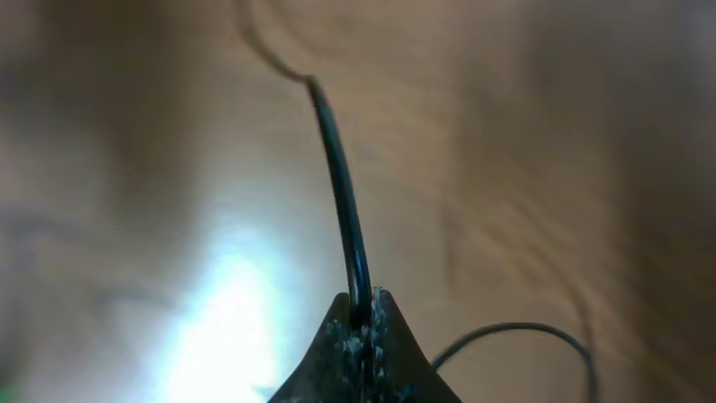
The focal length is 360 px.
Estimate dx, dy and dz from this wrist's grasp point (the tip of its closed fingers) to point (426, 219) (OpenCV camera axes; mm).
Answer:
(57, -19, 194)

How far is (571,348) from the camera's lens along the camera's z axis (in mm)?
291

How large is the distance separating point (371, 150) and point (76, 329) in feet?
0.910

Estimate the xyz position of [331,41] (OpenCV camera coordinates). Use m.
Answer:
(-0.018, -0.125, 0.286)

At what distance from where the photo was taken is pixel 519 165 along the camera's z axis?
0.945 feet

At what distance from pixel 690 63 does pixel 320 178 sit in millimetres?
309

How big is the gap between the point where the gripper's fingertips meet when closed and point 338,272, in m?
0.196

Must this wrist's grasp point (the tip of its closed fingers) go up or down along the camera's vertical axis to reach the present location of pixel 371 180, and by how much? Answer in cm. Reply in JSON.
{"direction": "up", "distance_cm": 5.0}

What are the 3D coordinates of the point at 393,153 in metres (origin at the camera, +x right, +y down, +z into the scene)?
(0.030, -0.036, 0.288)

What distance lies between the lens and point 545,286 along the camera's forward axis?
0.290m

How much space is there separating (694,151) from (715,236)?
0.071 metres

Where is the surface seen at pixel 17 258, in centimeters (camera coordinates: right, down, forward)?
(-27.0, 4.6, 28.8)

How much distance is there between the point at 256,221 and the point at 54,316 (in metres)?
0.181

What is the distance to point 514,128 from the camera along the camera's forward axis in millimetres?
288

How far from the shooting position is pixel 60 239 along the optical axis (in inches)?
11.35

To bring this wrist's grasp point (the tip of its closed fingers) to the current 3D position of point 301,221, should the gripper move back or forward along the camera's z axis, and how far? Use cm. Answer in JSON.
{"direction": "forward", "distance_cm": 19.4}

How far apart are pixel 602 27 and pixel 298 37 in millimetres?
242

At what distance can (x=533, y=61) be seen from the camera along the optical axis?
0.940 feet

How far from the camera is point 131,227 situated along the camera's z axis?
0.946 feet

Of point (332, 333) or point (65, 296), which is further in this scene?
point (65, 296)

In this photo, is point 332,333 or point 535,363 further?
point 535,363

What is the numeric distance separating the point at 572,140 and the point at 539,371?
187 millimetres

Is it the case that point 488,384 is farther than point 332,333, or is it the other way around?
point 488,384

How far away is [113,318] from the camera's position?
0.289 m

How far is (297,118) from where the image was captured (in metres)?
0.287
